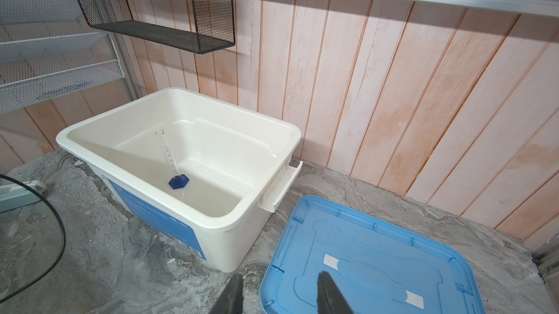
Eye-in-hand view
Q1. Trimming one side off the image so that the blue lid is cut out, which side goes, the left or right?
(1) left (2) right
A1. 2

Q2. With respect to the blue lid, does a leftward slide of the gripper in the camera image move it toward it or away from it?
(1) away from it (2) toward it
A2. 1

